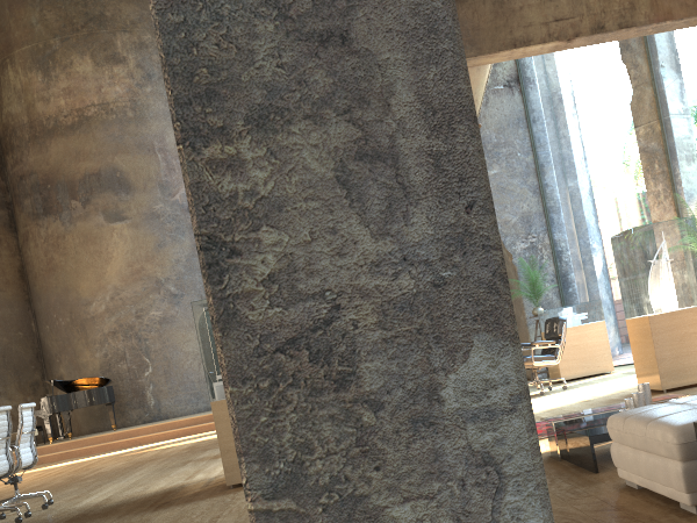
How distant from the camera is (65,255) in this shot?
2296 centimetres

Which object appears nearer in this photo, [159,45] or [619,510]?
[159,45]

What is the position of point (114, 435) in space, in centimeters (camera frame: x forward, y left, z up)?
(2019, 464, -345)

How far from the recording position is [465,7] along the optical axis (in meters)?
9.48

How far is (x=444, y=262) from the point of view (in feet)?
5.00

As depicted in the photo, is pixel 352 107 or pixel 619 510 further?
pixel 619 510

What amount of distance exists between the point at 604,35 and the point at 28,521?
6733 millimetres

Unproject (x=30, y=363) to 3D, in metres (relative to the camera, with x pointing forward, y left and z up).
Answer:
(23.88, 7.37, -2.38)

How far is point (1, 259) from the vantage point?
23898mm

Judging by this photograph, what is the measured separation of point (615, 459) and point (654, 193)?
9675mm

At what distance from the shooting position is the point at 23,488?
13347 mm

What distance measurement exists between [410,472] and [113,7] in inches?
918

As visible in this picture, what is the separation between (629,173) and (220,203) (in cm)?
3183

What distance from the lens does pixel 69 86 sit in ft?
75.7

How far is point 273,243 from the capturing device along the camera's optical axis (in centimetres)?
152

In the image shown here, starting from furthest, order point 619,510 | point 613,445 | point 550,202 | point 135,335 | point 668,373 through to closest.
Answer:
point 550,202 → point 135,335 → point 668,373 → point 613,445 → point 619,510

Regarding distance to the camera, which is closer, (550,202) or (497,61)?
(497,61)

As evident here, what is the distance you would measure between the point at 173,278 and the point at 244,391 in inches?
856

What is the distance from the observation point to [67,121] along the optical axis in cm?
2304

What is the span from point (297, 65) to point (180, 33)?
178 millimetres

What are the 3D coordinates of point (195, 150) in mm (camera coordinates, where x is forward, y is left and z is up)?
(1537, 224, 161)

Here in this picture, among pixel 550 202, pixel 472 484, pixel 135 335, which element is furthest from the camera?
pixel 550 202

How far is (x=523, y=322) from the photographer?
15.9 meters
